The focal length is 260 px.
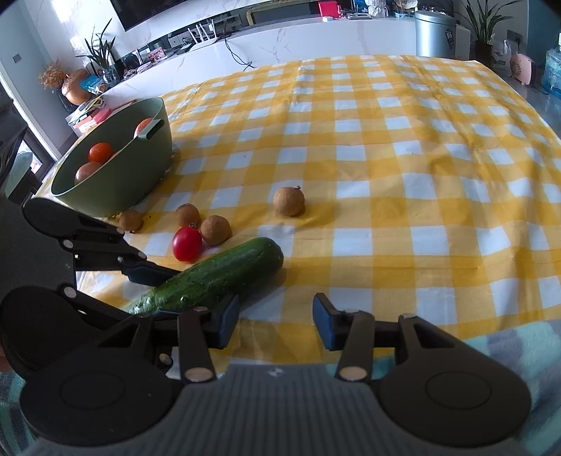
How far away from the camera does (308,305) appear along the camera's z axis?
179 mm

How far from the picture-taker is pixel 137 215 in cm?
26.6

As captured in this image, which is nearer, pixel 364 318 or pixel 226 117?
pixel 364 318

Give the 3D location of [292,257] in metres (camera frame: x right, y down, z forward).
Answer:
(0.012, 0.017, 0.205)

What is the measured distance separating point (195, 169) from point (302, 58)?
5.037ft

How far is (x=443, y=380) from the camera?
47mm

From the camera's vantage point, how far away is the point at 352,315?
0.10m

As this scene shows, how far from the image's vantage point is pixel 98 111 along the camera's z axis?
5.434 ft

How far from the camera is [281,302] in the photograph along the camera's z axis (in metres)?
0.19

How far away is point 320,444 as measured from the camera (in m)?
0.04

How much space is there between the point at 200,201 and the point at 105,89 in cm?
227.8

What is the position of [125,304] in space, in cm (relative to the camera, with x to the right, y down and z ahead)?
(-14.3, 6.4, 21.4)

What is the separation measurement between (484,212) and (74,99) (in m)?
2.73

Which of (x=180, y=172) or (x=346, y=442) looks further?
(x=180, y=172)

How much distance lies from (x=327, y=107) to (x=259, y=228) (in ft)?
0.70

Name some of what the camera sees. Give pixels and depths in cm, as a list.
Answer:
- green bowl (116,186): 24.8 cm
- checked cloth (421,175): 21.4 cm

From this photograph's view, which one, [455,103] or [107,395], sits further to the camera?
[455,103]

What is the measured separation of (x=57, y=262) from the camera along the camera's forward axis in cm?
10.7
